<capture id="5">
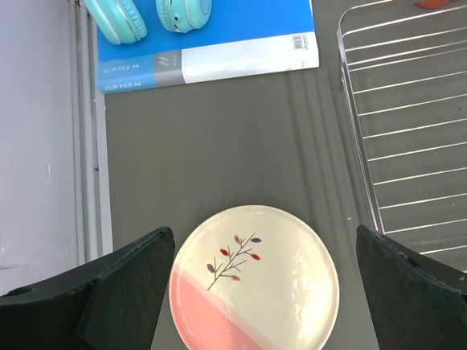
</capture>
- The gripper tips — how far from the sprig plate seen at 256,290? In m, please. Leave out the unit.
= 0.260
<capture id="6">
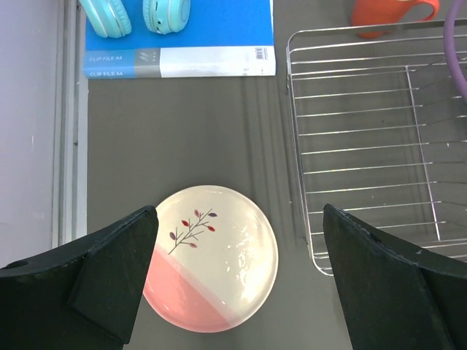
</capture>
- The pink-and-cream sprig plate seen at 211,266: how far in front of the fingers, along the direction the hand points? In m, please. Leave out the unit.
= 0.087
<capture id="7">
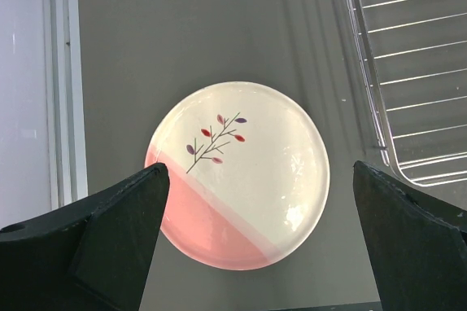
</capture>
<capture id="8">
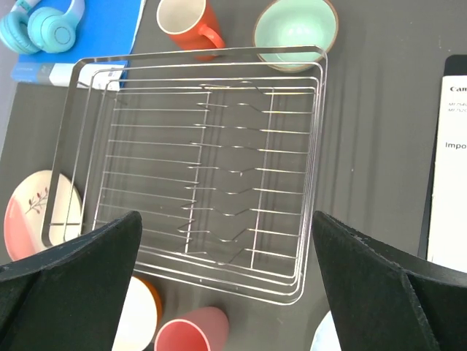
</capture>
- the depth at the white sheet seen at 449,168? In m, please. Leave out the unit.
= 0.373
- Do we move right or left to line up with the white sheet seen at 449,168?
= right
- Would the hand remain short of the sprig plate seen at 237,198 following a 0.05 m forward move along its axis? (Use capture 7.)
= yes
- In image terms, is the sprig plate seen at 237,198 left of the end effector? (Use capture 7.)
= yes
